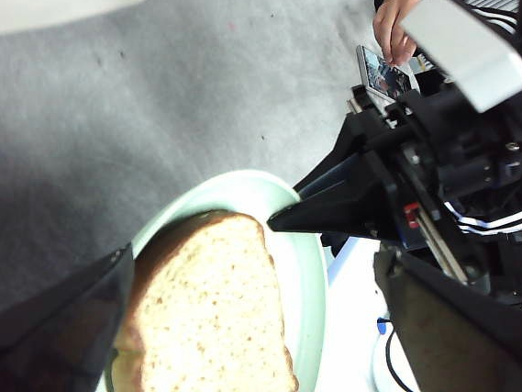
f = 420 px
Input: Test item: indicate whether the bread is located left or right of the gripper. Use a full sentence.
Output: Relative to the gripper, the bread is on the left.
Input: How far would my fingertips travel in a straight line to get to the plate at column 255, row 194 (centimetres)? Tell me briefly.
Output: Straight-line range from the fingertips to the plate: 7 centimeters.
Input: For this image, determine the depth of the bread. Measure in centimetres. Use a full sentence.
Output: The estimated depth of the bread from the camera is 15 centimeters.
